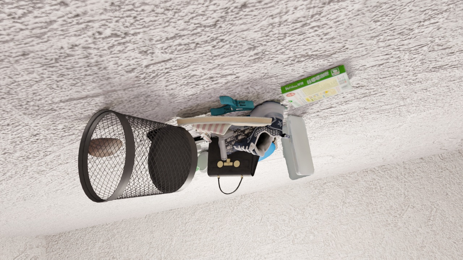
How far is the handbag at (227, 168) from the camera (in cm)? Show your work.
Edge pixels: (207, 156), (259, 157)
Physical size across the view: about 17.5 cm
Size in the image = sqrt((259 - 207)^2 + (157 - 156)^2) = 52 px
Focal length: about 330 px
Distance = focal length * physical size / size in the image = 330 * 17.5 / 52 = 111.1 cm
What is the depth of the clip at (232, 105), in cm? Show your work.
Edge pixels: (210, 109), (253, 102)
Physical size across the view: about 11.7 cm
Size in the image = sqrt((253 - 210)^2 + (109 - 102)^2) = 44 px
Distance = focal length * physical size / size in the image = 330 * 11.7 / 44 = 87.7 cm
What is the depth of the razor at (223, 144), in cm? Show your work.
Edge pixels: (218, 134), (225, 160)
Physical size across the view: about 8.4 cm
Size in the image = sqrt((225 - 218)^2 + (160 - 134)^2) = 27 px
Distance = focal length * physical size / size in the image = 330 * 8.4 / 27 = 102.7 cm
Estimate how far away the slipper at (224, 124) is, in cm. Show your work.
Edge pixels: (177, 123), (270, 123)
Physical size across the view: about 25.7 cm
Size in the image = 270 - 177 = 93 px
Distance = focal length * physical size / size in the image = 330 * 25.7 / 93 = 91.2 cm
